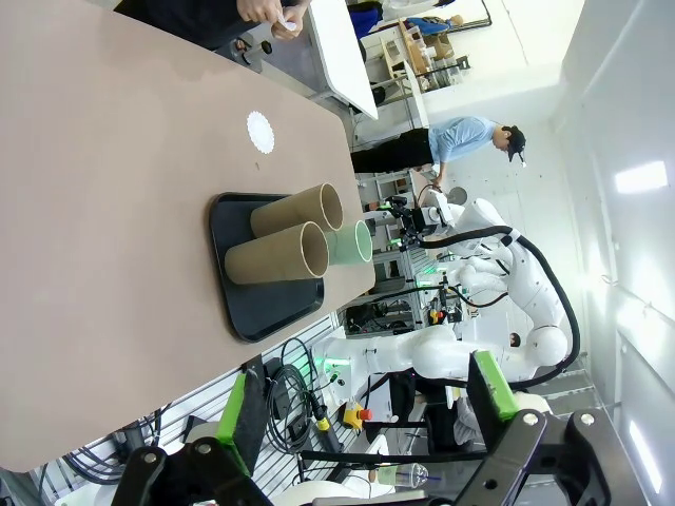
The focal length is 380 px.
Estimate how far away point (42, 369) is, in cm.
30.4
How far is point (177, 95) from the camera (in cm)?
56.1
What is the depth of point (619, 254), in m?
3.13
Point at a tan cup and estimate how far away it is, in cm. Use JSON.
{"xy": [291, 253], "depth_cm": 54.9}
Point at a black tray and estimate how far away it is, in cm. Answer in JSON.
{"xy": [264, 308], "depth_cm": 69.4}
